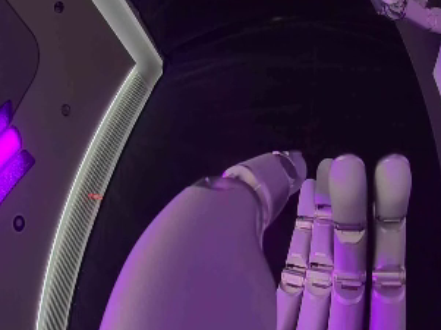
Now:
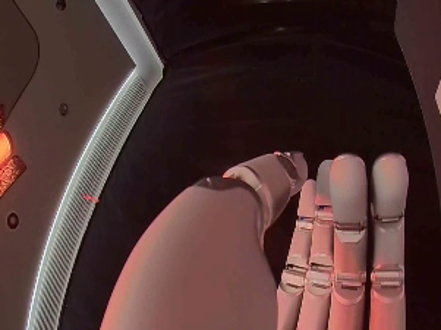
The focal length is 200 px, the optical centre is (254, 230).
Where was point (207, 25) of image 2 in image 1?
[205, 19]
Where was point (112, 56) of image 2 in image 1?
[111, 55]
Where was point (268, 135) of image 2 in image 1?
[271, 122]
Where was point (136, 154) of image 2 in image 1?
[140, 150]
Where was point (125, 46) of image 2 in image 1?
[124, 44]
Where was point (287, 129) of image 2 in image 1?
[289, 116]
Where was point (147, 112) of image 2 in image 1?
[148, 108]
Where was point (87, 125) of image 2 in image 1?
[89, 125]
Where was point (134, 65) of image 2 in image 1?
[133, 62]
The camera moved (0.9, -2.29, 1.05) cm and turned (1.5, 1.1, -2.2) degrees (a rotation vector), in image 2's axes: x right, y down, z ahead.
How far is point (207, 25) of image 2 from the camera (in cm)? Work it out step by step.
Match in image 1: (205, 19)
Lens distortion: too large to triangulate
Depth by eye ≈ 109.0 cm
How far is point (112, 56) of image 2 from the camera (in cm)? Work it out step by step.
Match in image 1: (111, 55)
Lens distortion: too large to triangulate
Depth by eye ≈ 114.1 cm
